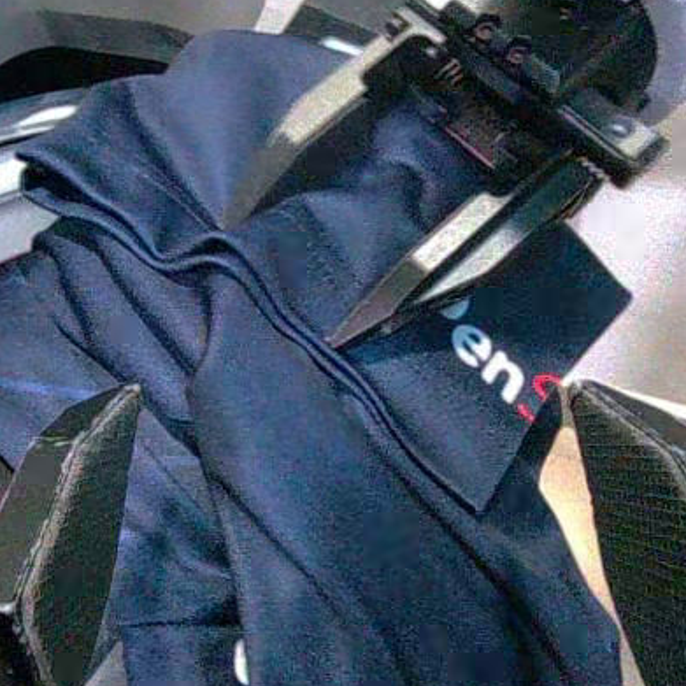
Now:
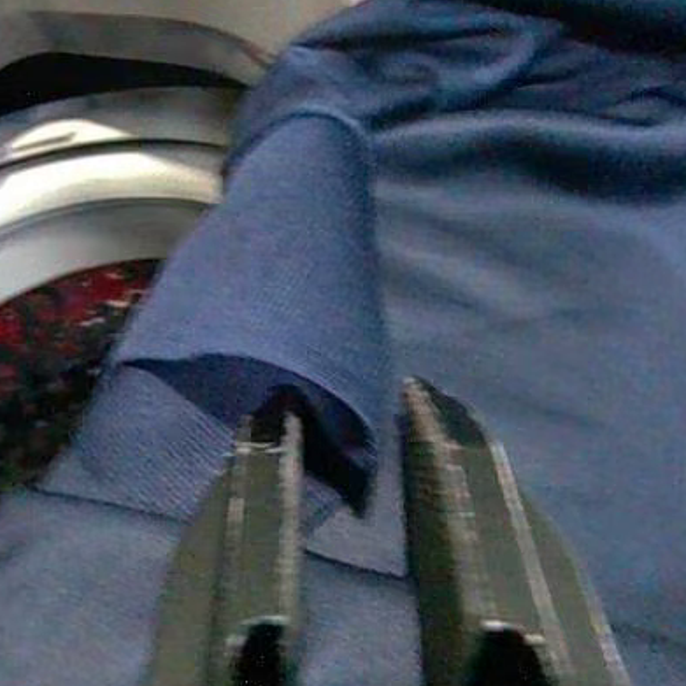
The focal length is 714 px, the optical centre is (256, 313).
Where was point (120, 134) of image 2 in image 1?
hidden
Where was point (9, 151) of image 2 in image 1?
[18, 129]
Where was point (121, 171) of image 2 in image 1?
hidden
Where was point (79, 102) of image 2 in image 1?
[79, 91]
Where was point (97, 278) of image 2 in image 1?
hidden
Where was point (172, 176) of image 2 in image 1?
hidden
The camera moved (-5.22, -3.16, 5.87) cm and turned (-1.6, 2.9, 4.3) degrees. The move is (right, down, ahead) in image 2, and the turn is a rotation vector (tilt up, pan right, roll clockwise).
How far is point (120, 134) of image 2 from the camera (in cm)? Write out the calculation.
Same point in image 1: hidden, so can't triangulate
Estimated depth ≈ 39.6 cm
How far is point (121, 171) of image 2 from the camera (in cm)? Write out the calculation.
Same point in image 1: hidden, so can't triangulate
Estimated depth ≈ 40.5 cm
